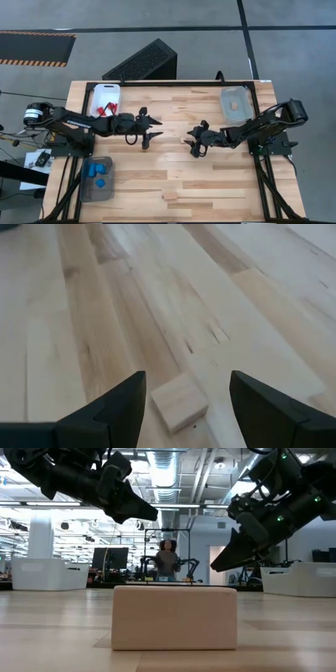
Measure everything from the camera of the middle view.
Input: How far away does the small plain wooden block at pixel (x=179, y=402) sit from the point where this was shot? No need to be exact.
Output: Roughly 15 centimeters.
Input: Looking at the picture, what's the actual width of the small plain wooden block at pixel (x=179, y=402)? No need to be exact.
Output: Roughly 3 centimeters.
